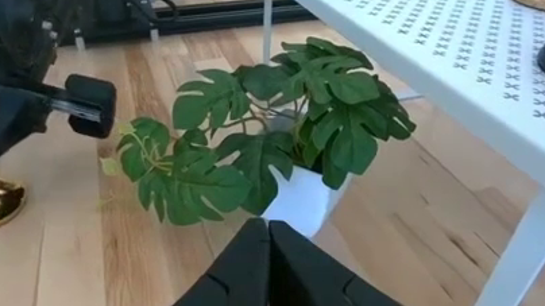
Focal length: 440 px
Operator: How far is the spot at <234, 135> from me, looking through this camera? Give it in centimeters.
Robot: Around 29.6 centimeters.
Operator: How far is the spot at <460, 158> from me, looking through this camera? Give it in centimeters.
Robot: Around 43.3 centimeters.
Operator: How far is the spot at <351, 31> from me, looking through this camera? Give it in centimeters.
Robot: Around 27.6 centimeters.
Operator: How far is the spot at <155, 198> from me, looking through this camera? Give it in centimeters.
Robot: Around 31.3 centimeters.
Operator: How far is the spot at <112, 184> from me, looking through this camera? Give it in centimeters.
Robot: Around 37.1 centimeters.
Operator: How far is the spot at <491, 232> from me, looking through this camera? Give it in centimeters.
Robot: Around 35.3 centimeters.
